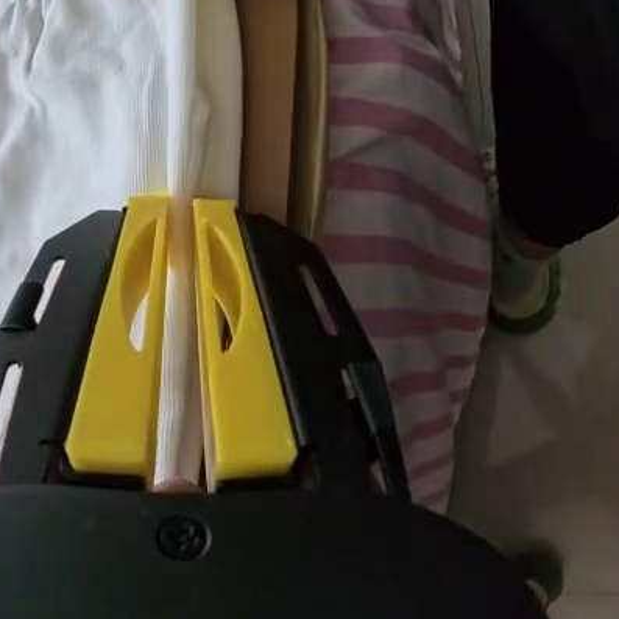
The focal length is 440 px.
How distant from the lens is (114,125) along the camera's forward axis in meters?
0.25

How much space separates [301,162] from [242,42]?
0.09 meters

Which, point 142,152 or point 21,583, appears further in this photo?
point 142,152

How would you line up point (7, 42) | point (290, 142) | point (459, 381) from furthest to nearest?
point (459, 381), point (7, 42), point (290, 142)

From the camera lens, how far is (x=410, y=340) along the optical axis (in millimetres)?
319

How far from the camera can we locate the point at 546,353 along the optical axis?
0.80 meters

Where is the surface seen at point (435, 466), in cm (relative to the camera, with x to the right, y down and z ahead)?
(12.0, 14.4, 40.1)

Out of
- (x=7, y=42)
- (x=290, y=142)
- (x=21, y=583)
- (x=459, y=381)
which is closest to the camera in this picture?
(x=21, y=583)

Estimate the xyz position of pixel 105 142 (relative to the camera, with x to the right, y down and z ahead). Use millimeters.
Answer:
(-136, -111, 259)

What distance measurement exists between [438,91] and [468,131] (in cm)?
5.6

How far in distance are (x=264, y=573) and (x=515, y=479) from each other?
90.1 cm

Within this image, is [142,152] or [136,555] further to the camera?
[142,152]

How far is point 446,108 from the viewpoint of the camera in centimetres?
29.0

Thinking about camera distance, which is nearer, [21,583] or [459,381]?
[21,583]

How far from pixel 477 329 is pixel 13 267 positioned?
44.6 centimetres

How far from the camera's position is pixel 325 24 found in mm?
222

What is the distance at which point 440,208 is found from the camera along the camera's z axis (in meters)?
0.33

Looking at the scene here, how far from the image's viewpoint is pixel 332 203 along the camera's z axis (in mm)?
245

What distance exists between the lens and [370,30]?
24.0 centimetres

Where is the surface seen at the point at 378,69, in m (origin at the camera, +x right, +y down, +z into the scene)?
(0.049, -0.141, 0.245)

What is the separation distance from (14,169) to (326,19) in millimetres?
289

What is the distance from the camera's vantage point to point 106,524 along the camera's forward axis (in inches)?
2.02
